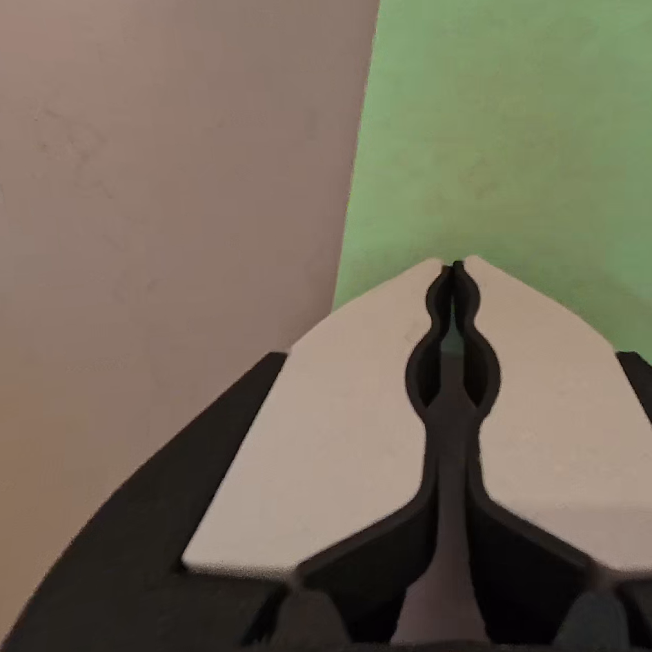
lens-to-point at column 593, row 333 distance (inches) = 3.6
lens-to-point at column 532, row 635 distance (inches) = 5.2
lens-to-point at column 16, row 147 distance (inches) = 8.2
lens-to-point at column 591, row 400 distance (inches) = 3.1
